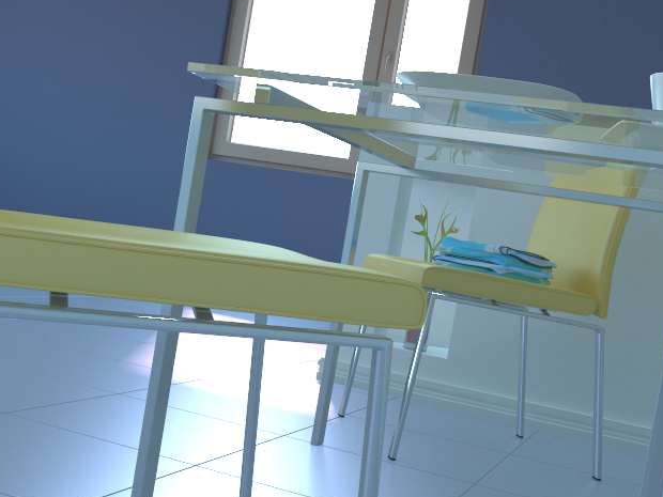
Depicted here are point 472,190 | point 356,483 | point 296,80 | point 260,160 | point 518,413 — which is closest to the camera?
point 296,80

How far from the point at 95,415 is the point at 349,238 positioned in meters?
0.58

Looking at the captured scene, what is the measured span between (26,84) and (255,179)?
1667mm

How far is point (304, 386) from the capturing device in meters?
2.50

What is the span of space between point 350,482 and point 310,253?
351 cm

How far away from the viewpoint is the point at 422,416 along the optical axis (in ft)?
7.69

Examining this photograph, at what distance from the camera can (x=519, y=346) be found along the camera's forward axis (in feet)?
8.12

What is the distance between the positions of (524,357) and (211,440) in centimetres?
86

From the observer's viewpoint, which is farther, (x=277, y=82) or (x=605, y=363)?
(x=605, y=363)

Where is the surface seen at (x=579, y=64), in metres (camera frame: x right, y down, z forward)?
(1.20, -0.89, 4.62)

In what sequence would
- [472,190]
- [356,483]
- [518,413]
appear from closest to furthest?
[356,483] < [518,413] < [472,190]

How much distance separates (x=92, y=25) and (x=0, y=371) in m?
4.01

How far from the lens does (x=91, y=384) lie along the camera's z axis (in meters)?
2.06

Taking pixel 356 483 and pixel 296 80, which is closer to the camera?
pixel 296 80

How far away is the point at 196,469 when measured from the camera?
1508 millimetres

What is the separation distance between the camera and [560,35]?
4.66 m

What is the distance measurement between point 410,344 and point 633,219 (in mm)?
672

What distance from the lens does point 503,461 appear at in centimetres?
198

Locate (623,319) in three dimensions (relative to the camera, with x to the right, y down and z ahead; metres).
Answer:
(0.74, 0.18, 2.38)

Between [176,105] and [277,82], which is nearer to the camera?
[277,82]

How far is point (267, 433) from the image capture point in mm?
1858

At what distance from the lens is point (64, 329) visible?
2.80 meters

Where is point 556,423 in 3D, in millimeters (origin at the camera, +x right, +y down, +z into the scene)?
(578, 450, 2421)
